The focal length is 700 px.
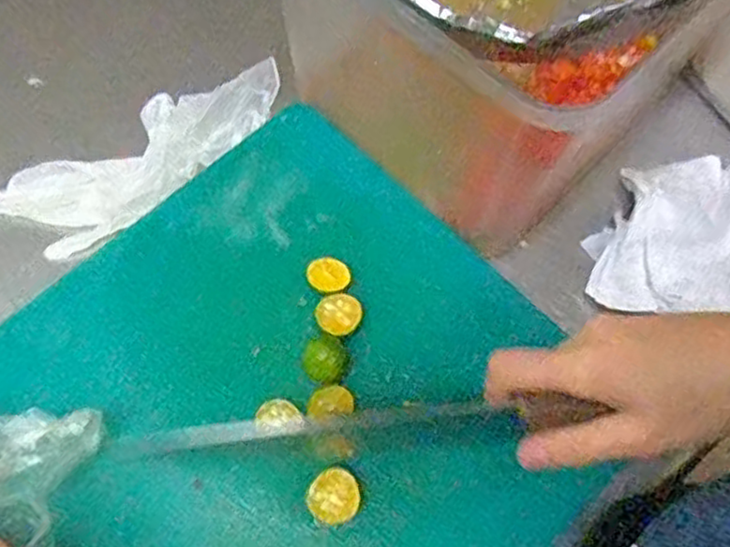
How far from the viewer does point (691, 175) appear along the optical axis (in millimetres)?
458

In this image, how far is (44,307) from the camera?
0.404 meters

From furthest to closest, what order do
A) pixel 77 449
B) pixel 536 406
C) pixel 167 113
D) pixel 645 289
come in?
1. pixel 167 113
2. pixel 645 289
3. pixel 77 449
4. pixel 536 406

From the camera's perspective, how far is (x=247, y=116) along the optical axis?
473mm

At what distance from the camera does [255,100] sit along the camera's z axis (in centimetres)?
47.2

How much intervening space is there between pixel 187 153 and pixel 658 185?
302 mm

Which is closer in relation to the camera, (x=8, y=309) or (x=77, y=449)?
(x=77, y=449)

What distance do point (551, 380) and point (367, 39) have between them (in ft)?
0.856

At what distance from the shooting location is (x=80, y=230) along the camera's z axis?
1.444 ft

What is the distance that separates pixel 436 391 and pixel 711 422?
14.5 centimetres

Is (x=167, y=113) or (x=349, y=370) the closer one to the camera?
(x=349, y=370)

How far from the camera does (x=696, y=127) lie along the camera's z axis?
1.650 ft

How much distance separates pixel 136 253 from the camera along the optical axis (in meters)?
0.422

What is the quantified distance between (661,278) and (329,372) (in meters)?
0.208

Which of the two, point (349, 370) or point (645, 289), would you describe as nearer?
point (349, 370)

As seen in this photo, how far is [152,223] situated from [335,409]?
165mm

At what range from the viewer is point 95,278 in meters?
0.413

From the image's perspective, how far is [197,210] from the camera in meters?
0.433

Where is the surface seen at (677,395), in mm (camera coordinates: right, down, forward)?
(124, 48, 284)

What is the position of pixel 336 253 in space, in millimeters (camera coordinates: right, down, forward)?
(-17, -12, 422)

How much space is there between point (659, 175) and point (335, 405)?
0.829 ft

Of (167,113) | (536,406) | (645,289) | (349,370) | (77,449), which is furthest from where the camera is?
(167,113)

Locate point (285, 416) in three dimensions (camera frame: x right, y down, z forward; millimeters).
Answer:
(-43, 77, 374)
